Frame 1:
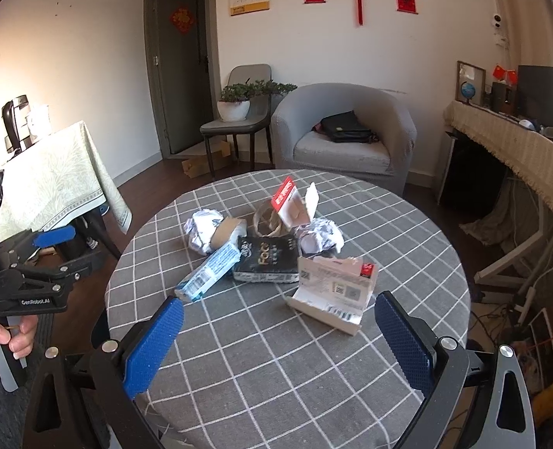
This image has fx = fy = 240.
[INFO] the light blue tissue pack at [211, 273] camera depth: 0.217 metres.
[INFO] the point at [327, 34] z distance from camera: 1.192 metres.
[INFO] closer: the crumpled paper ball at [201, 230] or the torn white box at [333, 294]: The torn white box.
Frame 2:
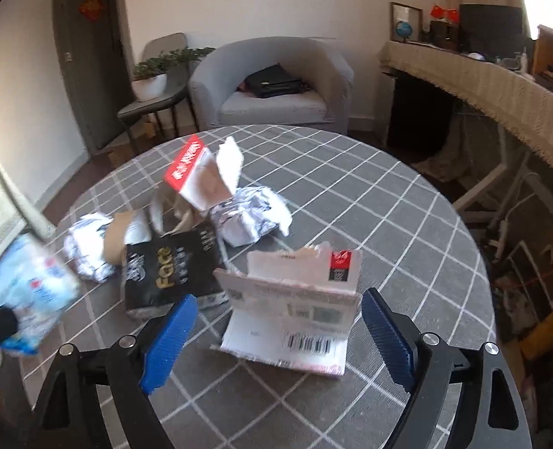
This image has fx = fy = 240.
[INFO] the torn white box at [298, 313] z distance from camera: 0.119 metres.
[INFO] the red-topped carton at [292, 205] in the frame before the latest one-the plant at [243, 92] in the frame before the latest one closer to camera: The red-topped carton.
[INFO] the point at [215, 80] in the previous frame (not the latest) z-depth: 1.659 metres.
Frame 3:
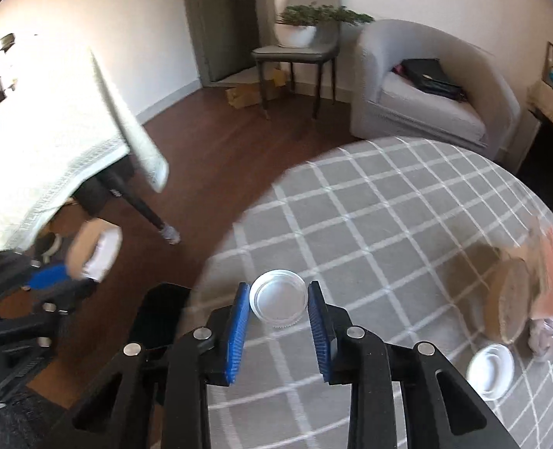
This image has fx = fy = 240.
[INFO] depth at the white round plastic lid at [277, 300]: 0.117 metres.
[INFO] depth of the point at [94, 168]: 0.401 metres.
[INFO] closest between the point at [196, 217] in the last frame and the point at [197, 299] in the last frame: The point at [197, 299] in the last frame.
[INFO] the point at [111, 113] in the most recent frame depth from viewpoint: 0.381 metres.
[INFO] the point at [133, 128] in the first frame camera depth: 1.868 metres.
